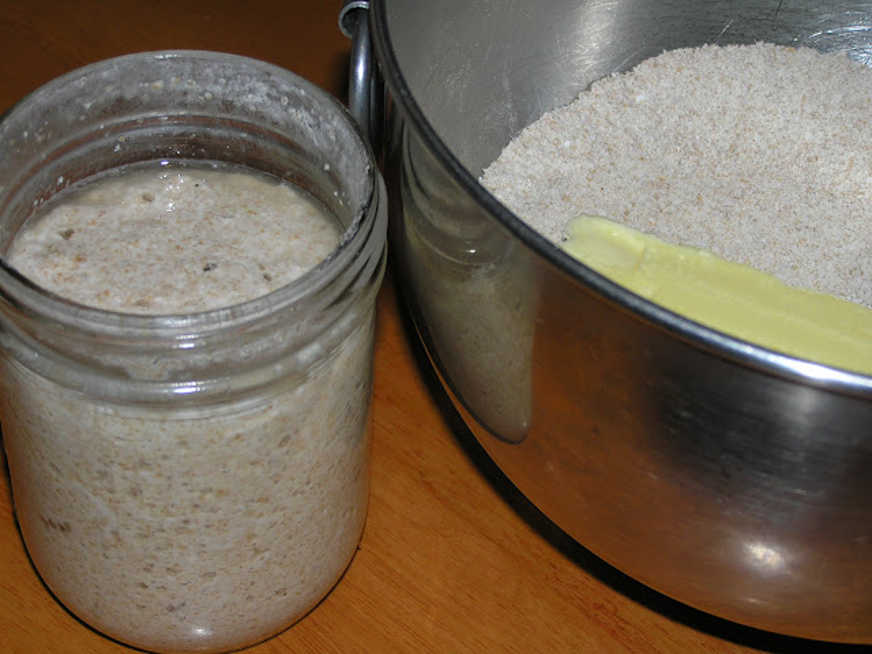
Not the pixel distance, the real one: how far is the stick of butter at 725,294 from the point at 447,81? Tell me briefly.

Around 12.7 cm.

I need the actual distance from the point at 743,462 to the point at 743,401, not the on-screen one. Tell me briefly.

~1.9 cm

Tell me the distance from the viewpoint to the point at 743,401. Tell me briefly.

About 34.7 cm.

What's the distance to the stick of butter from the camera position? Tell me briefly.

It's about 42.7 cm away.

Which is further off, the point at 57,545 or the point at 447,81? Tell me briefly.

Probably the point at 447,81.

